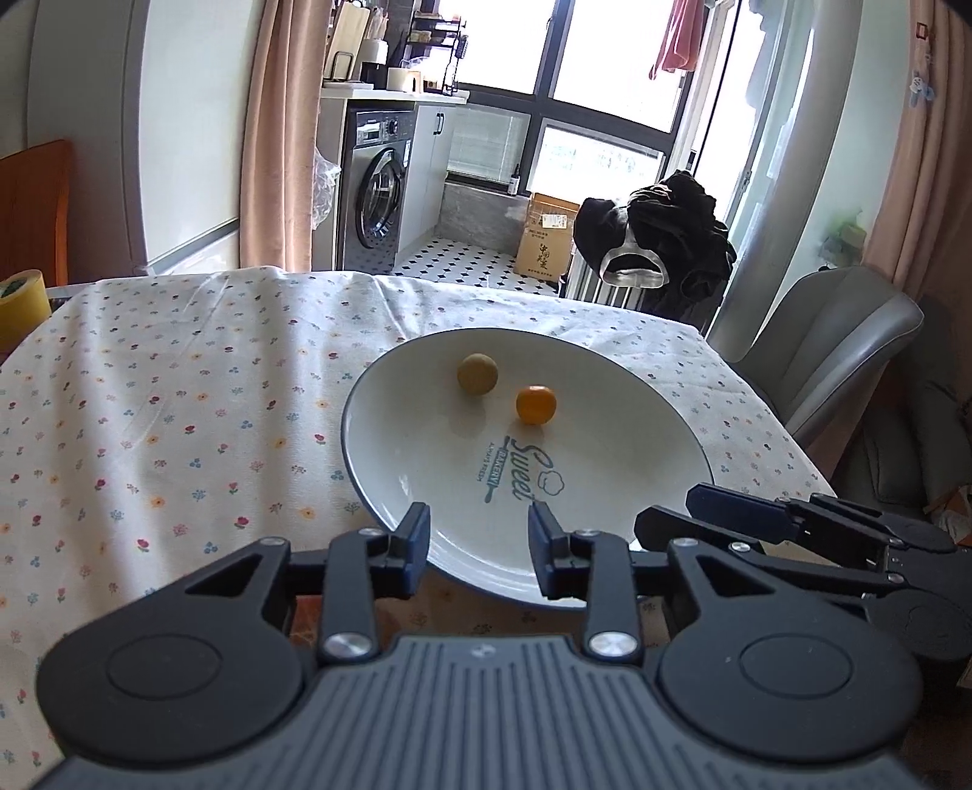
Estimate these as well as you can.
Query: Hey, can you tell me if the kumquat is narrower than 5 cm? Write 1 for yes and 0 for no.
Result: 1
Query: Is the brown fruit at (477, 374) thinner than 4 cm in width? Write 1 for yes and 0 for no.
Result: 1
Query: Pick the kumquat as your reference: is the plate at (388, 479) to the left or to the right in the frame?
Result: left
